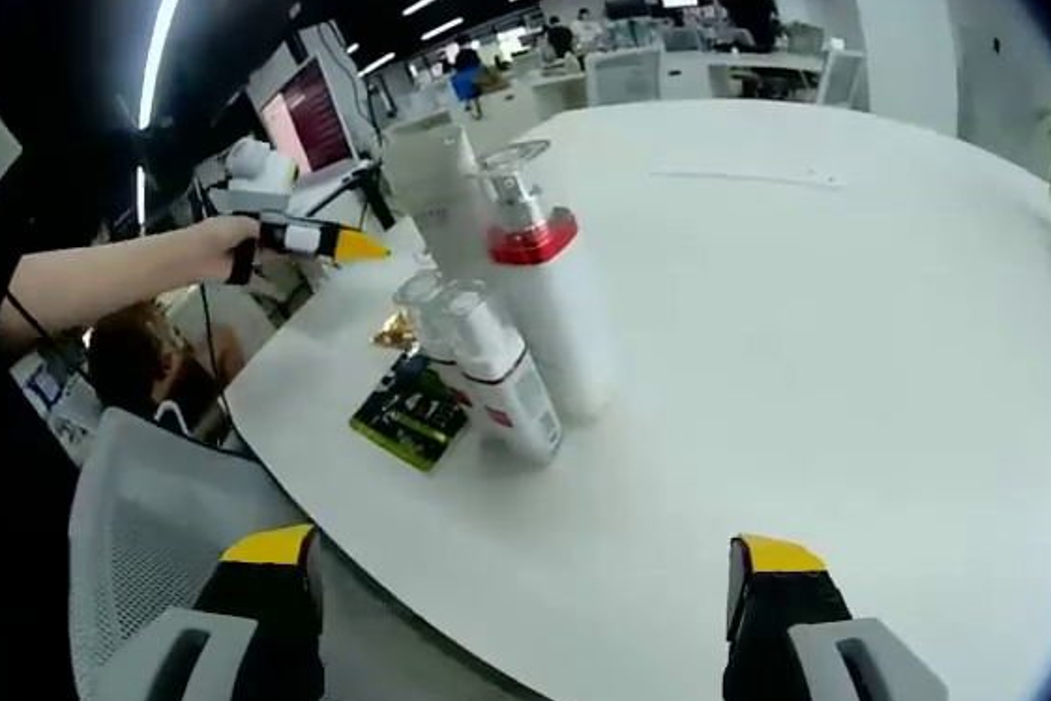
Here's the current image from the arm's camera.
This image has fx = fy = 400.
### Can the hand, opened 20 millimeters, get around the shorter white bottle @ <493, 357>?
no

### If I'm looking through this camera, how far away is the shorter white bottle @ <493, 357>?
7.0 inches

